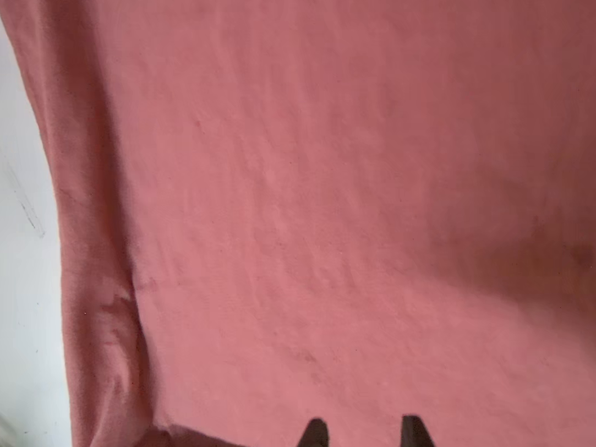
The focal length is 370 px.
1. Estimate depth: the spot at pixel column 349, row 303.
6.2 inches
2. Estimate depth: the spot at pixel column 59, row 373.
13.8 inches
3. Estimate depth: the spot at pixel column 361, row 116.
5.6 inches
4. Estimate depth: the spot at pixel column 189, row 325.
9.0 inches
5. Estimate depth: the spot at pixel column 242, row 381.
8.1 inches
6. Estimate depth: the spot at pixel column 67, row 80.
9.2 inches
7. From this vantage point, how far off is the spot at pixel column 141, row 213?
9.5 inches
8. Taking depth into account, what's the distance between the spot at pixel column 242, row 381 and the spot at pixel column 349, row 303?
3.4 inches
